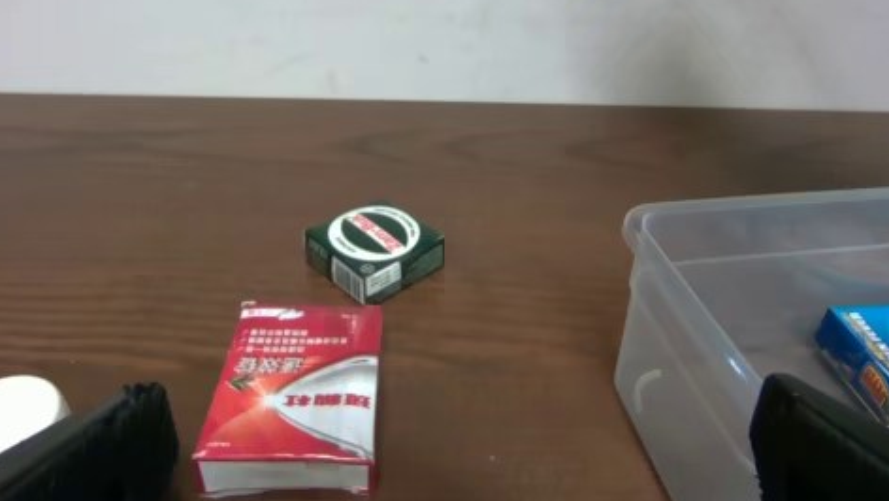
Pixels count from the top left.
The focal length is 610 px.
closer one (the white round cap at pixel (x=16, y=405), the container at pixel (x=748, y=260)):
The white round cap.
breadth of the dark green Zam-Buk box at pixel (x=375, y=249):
7.0 centimeters.
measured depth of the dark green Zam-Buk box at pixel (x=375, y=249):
36.2 centimeters.
